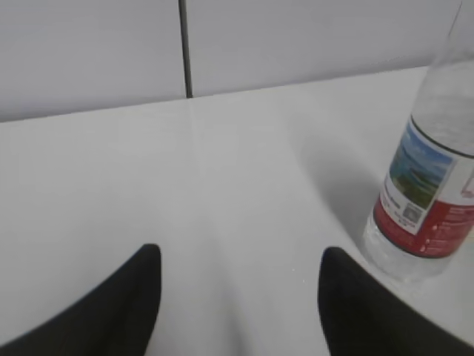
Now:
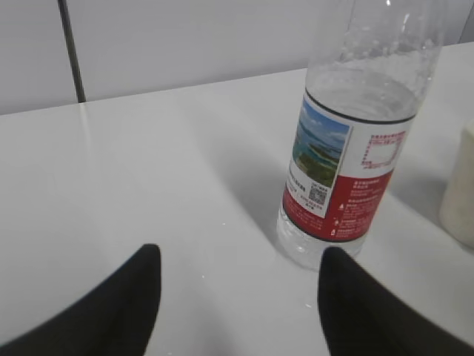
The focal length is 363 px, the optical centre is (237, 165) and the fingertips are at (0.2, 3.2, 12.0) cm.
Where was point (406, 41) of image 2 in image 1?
out of view
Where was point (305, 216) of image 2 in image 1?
[396, 230]
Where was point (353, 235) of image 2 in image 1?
[442, 253]
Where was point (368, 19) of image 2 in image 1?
out of view
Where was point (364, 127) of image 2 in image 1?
[467, 161]
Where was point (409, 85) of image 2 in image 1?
out of view
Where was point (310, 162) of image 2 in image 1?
[407, 184]
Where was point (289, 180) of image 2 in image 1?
[383, 195]
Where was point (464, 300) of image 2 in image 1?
out of view
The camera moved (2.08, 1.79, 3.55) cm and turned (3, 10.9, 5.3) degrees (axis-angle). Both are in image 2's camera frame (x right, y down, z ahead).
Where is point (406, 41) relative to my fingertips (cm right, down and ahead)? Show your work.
Same point in image 1: out of view, so can't triangulate
Estimated depth ~ 16.9 cm
Right of the camera = (x - centre x) * depth / focal length = (406 - 237) * 16.9 / 363 = 7.9 cm
Down from the camera = (y - centre y) * depth / focal length = (41 - 165) * 16.9 / 363 = -5.8 cm
Offset = (right, down, depth) - fingertips = (7.9, -5.8, 16.9) - (0.2, 3.2, 12.0) = (7.7, -9.0, 4.9) cm
Between the fingers? no
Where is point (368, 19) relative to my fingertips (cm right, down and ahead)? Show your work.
Same point in image 1: out of view, so can't triangulate
Estimated depth ~ 17.0 cm
Right of the camera = (x - centre x) * depth / focal length = (368 - 237) * 17.0 / 363 = 6.1 cm
Down from the camera = (y - centre y) * depth / focal length = (19 - 165) * 17.0 / 363 = -6.8 cm
Offset = (right, down, depth) - fingertips = (6.1, -6.8, 17.0) - (0.2, 3.2, 12.0) = (5.9, -10.0, 5.0) cm
Between the fingers? no
